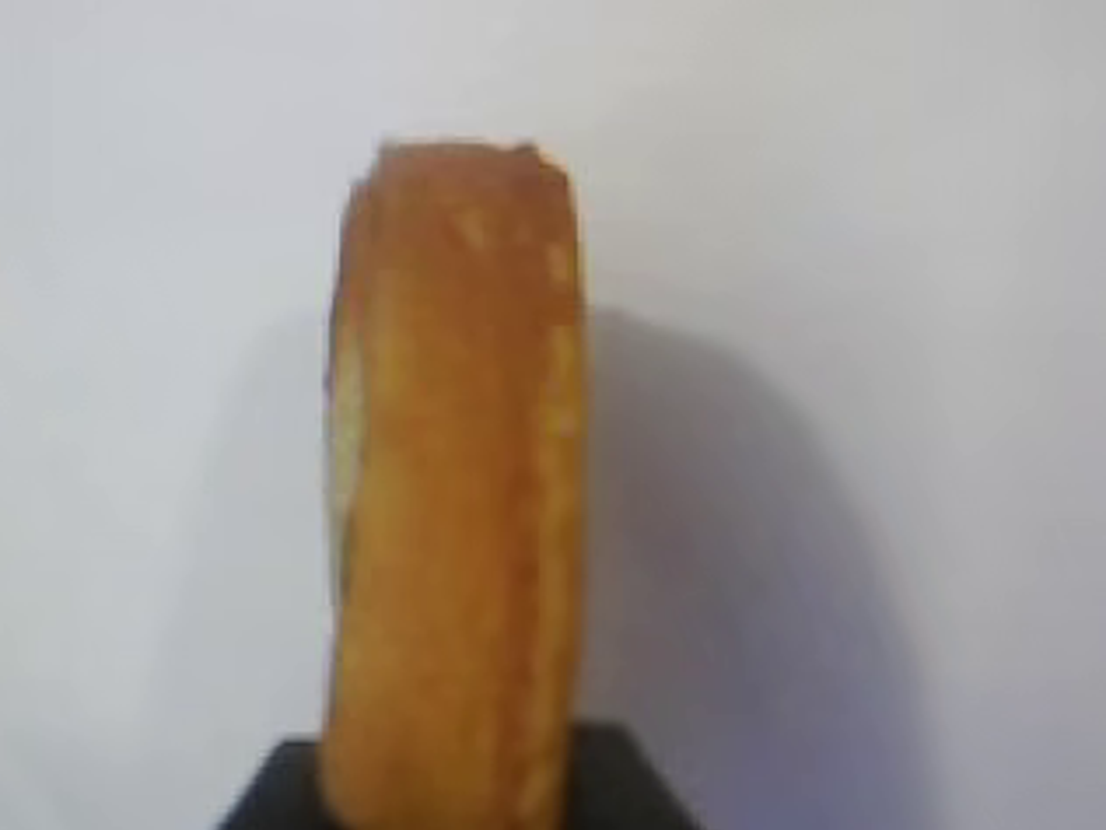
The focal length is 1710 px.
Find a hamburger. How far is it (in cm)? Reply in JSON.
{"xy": [456, 642], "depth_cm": 10.2}
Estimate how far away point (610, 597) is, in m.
0.186
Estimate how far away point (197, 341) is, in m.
0.195
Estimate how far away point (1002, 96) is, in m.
0.167
